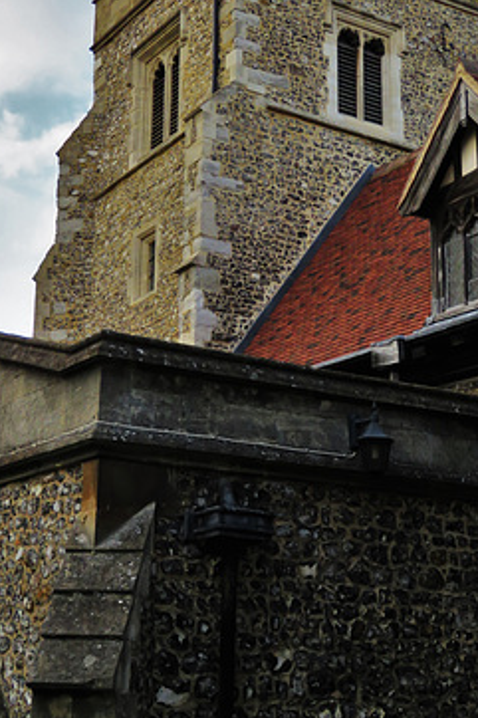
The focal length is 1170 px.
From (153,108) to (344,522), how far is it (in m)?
13.6

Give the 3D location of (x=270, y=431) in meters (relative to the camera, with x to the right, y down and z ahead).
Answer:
(0.23, 0.53, 8.70)

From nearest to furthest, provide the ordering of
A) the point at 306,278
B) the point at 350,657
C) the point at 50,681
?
the point at 50,681, the point at 350,657, the point at 306,278

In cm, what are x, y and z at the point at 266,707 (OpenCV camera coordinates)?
(19, 236, 816)

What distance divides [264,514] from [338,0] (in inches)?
543

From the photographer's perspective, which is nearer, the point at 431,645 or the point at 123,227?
the point at 431,645

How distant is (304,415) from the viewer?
891 cm

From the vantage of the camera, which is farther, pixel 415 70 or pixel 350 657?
pixel 415 70

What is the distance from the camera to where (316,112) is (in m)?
19.0

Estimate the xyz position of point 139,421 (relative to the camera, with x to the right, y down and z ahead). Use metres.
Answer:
(-0.69, 0.43, 8.18)

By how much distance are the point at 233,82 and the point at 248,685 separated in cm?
1205

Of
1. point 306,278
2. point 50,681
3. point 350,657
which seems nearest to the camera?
point 50,681

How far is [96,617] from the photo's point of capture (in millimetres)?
7409

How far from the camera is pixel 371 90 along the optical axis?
2010 centimetres

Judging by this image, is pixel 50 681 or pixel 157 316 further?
pixel 157 316

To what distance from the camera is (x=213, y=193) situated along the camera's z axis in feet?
57.7

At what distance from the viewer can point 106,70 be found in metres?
22.4

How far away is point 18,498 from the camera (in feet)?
29.3

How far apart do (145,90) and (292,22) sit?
3368mm

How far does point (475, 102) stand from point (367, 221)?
5076mm

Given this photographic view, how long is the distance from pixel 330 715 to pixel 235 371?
2.50 meters

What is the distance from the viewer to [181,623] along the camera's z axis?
7.93 metres

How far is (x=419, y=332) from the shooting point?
12.2m
